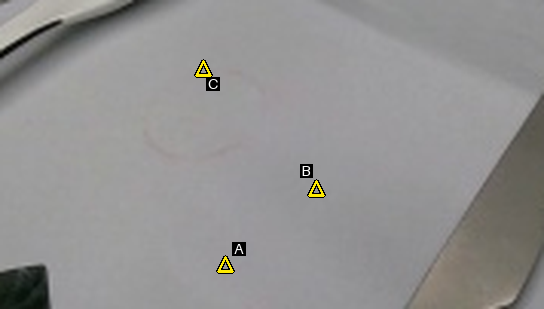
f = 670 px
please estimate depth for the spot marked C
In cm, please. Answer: 22.3 cm
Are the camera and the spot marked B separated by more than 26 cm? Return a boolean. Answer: False
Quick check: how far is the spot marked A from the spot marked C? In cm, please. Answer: 7.9 cm
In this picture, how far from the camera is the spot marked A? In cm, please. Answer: 16.8 cm
